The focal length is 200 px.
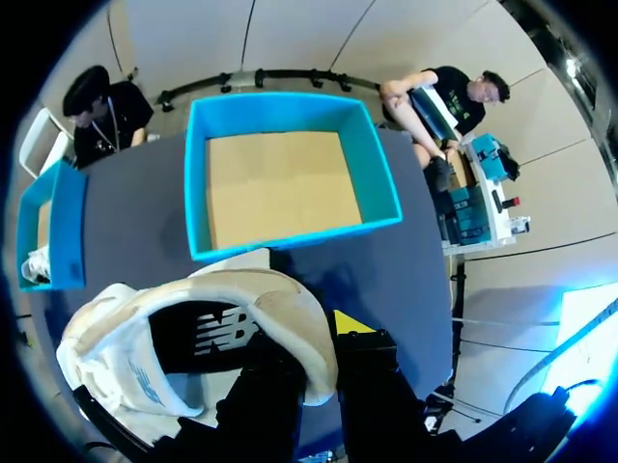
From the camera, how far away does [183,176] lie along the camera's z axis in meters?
0.369

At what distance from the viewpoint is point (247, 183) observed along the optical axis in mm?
415

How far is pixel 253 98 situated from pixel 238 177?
6.95 inches

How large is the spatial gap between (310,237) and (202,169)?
0.277 metres

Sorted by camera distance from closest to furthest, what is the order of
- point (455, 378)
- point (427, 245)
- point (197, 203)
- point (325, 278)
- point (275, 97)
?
point (197, 203)
point (275, 97)
point (325, 278)
point (427, 245)
point (455, 378)

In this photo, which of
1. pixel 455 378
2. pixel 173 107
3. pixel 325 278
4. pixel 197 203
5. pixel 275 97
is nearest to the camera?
pixel 197 203

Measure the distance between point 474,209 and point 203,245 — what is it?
158.8cm

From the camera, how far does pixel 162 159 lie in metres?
0.351

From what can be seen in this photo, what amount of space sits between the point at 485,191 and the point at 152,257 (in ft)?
5.342

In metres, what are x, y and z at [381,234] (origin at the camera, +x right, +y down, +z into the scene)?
(0.159, -0.007, 0.523)

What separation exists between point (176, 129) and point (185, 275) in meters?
1.350

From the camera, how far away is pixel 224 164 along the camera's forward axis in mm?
401

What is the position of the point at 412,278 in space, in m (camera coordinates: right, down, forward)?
(0.264, 0.119, 0.542)

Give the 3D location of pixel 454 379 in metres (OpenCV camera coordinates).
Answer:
(1.431, 1.542, 1.439)

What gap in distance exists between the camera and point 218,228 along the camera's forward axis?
38.2 cm

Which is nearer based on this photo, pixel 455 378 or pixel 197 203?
pixel 197 203

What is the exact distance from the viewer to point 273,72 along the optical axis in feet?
4.564

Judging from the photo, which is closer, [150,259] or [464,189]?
[150,259]

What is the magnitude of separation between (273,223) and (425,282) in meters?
0.472

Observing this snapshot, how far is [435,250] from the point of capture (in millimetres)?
594

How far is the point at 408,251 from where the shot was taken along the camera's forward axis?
55.0 centimetres

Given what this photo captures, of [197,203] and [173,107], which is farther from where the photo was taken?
[173,107]

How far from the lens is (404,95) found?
80.8 centimetres
